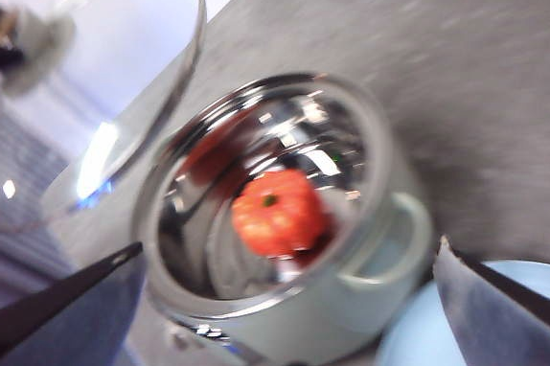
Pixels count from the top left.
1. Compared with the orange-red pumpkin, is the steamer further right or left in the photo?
right
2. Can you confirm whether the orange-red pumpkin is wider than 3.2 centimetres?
Yes.
